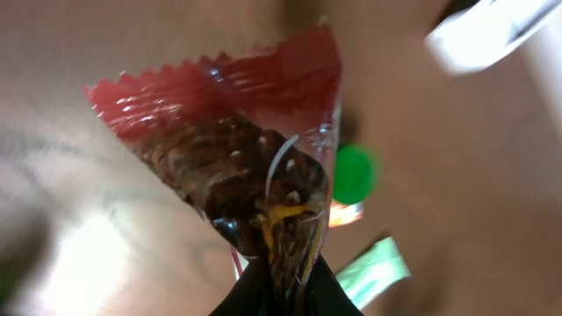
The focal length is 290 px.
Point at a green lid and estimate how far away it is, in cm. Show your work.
Pixel: (356, 176)
Edges: (356, 146), (356, 203)
Apparent size = 203 - 146 = 57 px
Real size ~ 7.3 cm
Depth = focal length * real size / apparent size = 290 * 7.3 / 57 = 37.1 cm
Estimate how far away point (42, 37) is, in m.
0.241
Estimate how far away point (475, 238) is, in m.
0.506
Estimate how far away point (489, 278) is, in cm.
55.3
